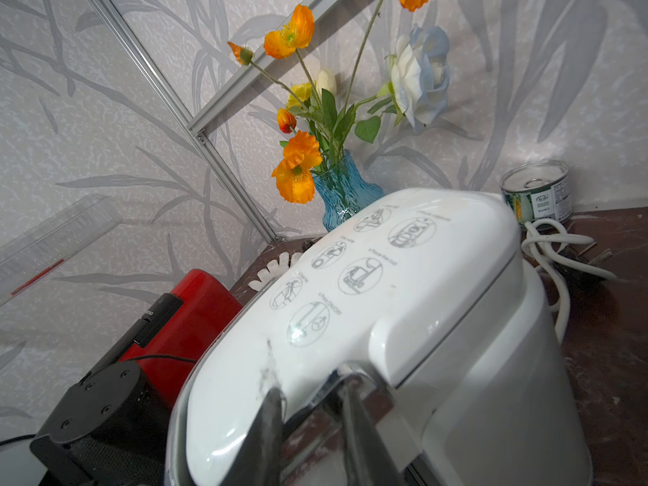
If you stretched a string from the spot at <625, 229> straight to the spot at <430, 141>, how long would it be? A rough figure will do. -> 10 inches.
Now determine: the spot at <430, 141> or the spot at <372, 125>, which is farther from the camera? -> The spot at <430, 141>.
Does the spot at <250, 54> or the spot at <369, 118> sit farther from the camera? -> The spot at <369, 118>.
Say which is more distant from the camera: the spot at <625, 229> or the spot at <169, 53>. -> The spot at <169, 53>.
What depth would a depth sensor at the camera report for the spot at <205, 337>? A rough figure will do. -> 15 inches.
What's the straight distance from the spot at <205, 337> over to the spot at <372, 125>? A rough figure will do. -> 14 inches.
